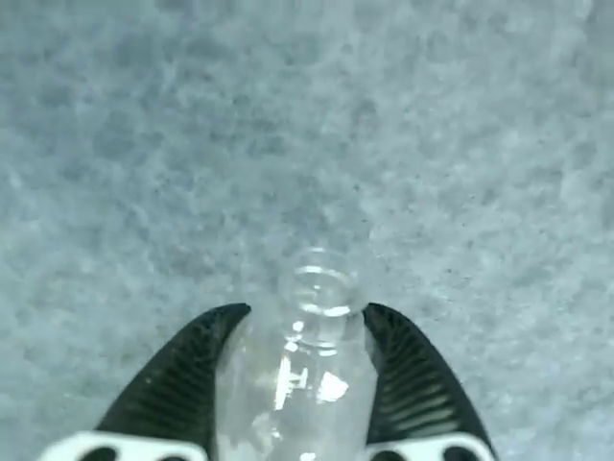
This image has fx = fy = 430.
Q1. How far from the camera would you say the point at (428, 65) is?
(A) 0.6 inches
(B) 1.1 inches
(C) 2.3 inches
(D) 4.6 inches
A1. (D)

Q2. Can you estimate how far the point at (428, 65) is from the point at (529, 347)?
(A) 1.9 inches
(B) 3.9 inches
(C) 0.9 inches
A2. (B)

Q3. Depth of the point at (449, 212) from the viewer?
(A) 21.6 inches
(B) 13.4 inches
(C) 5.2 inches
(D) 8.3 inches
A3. (C)

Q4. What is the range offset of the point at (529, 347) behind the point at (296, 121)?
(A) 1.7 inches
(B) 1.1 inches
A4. (B)

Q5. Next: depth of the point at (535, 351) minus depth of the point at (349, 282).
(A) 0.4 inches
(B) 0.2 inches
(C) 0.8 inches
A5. (C)

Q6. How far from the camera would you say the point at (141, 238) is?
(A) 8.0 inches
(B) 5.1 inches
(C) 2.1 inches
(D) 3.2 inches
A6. (B)

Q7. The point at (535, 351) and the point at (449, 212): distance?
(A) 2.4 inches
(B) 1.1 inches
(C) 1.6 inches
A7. (A)

